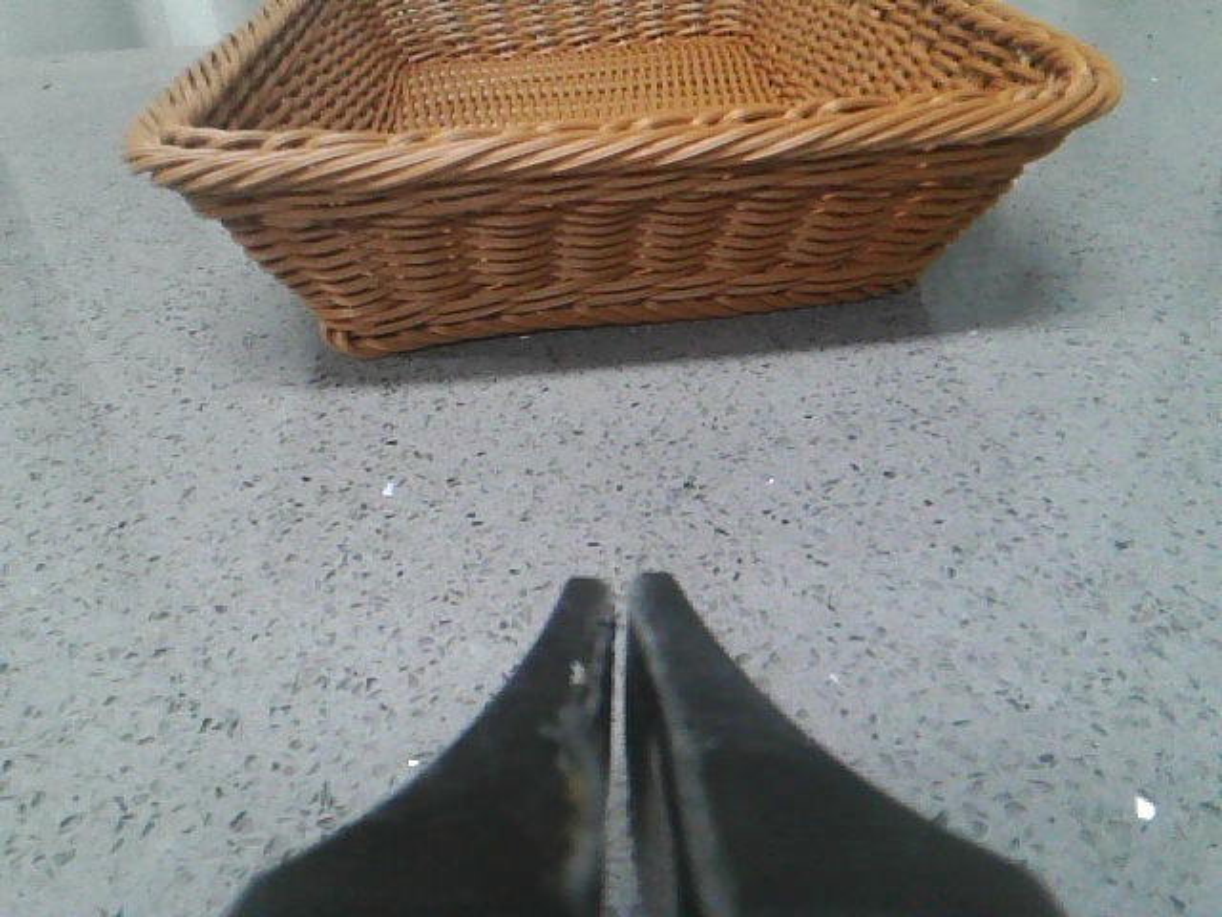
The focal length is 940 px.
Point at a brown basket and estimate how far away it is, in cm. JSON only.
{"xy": [631, 213], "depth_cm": 22.3}
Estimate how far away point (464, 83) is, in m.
0.445
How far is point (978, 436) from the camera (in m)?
0.222
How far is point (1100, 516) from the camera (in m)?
0.197
